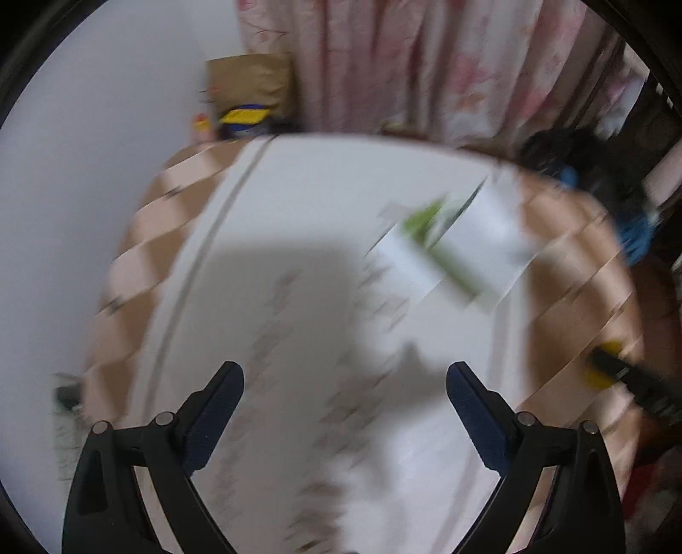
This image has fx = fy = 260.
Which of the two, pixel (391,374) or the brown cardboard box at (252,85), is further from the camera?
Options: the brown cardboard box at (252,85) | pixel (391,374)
the brown cardboard box at (252,85)
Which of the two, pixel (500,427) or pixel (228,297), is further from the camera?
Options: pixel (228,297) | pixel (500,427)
pixel (228,297)
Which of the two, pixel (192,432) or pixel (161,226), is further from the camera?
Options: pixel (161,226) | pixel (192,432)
pixel (161,226)
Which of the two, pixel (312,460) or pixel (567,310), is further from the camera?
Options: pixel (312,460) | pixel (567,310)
pixel (567,310)
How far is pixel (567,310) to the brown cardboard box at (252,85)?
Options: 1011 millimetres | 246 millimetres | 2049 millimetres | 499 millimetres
1011 millimetres
